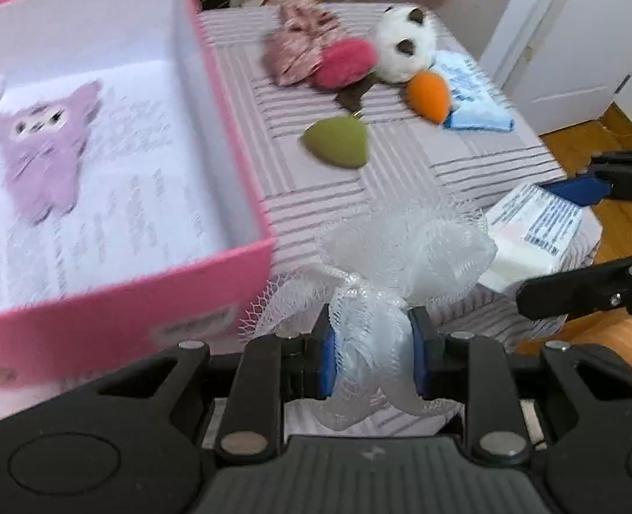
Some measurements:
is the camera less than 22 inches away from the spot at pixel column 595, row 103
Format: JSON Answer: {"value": false}
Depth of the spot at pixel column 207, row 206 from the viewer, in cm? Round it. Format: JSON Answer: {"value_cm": 31}
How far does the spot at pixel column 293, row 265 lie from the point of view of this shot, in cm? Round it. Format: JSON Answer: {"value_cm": 31}
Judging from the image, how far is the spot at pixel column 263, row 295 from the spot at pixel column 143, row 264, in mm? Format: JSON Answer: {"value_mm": 102}
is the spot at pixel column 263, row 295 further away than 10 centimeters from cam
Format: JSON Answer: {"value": true}
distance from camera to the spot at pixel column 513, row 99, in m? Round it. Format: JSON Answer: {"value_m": 1.09}
